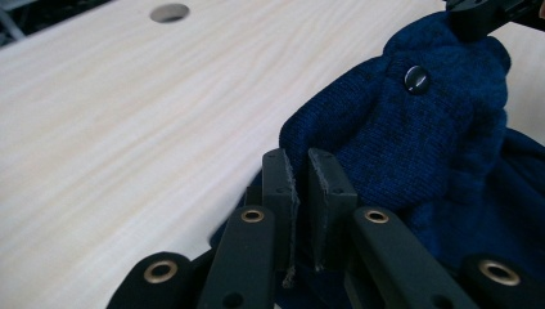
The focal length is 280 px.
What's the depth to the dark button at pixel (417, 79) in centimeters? 10.7
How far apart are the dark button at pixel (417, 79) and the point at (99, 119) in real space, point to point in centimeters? 25.3
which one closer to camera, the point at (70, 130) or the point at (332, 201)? point at (332, 201)
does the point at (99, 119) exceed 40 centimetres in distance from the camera no
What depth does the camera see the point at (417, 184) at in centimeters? 10.0
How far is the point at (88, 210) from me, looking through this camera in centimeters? 19.7
